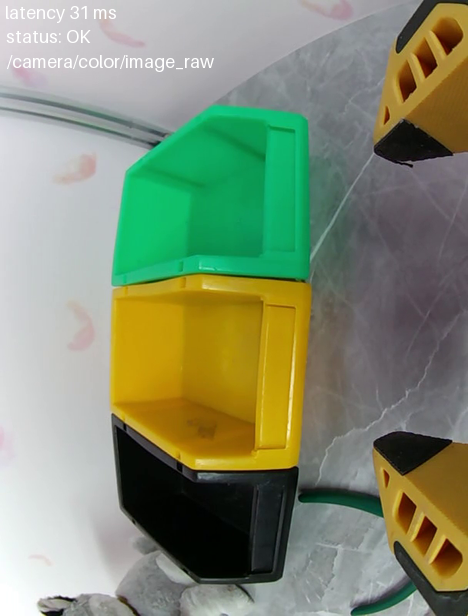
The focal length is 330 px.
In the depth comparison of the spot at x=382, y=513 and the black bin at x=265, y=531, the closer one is the spot at x=382, y=513.
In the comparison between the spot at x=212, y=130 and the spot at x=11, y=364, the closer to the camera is the spot at x=212, y=130.
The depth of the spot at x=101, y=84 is 33.7 cm.
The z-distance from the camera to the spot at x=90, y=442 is 37.7 cm.
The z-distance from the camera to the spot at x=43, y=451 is 33.0 cm.
